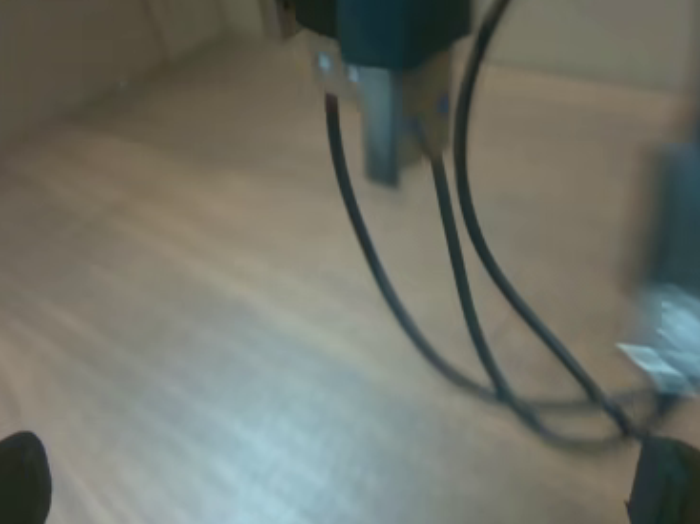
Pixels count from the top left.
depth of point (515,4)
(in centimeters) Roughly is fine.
Point (515,4) sits about 58 cm away.
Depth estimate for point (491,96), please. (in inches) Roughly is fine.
Around 23 in.
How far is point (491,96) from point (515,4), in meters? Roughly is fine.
I get 0.09 m.
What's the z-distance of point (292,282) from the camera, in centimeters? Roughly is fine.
About 43 cm from the camera.
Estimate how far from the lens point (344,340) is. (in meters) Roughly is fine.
Estimated at 0.38 m.
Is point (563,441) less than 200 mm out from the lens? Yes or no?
no
